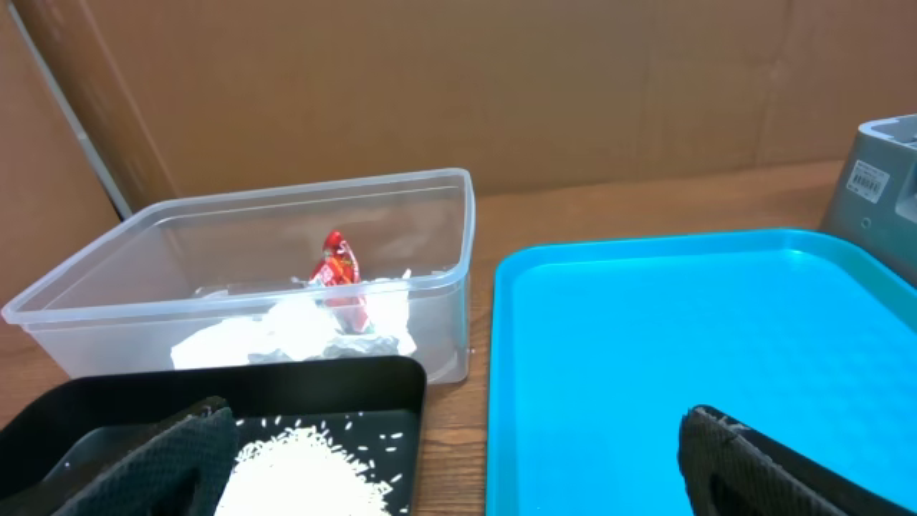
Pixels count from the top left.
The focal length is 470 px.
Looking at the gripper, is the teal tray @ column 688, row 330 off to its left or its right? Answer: right
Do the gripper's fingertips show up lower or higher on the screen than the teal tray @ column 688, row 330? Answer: lower
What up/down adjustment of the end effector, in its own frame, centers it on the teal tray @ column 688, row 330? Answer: down by 127 mm
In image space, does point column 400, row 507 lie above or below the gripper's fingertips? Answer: below
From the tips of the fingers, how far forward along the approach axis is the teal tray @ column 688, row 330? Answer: 216 mm
